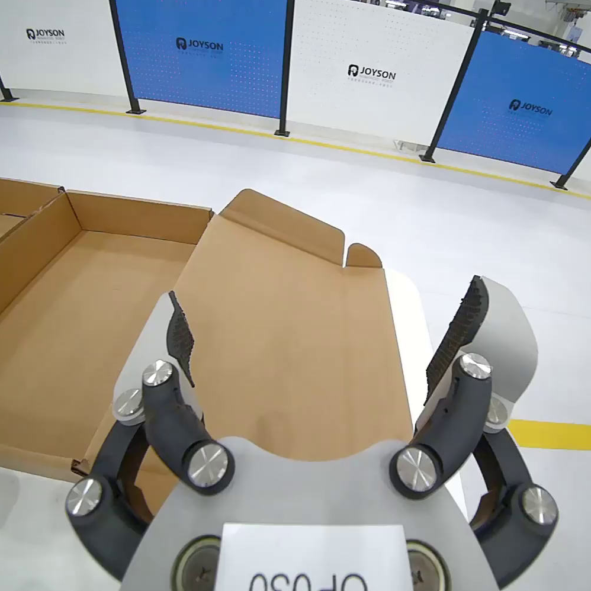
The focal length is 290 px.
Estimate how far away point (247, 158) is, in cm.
199.1
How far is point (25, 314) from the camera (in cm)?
32.4
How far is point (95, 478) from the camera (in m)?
0.069
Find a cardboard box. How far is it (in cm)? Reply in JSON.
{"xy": [57, 304], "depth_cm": 33.9}
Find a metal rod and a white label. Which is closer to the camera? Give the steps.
Metal rod: at (425, 157), depth ≈ 250.0 cm
White label: at (259, 558), depth ≈ 4.7 cm
Compare the depths: 4.7 < 250.0
Closer: white label
